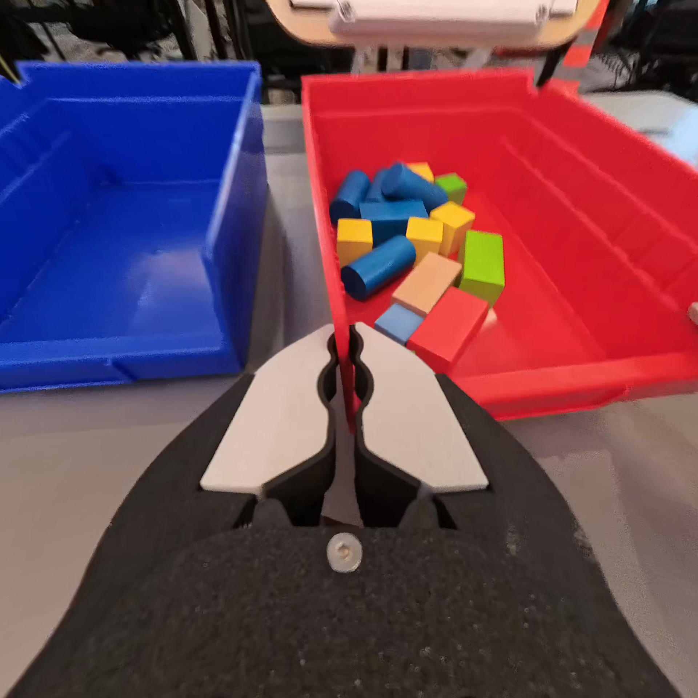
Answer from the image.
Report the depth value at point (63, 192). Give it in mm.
280

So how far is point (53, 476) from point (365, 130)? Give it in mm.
355

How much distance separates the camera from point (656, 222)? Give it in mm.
177

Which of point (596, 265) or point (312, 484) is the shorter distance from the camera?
point (312, 484)

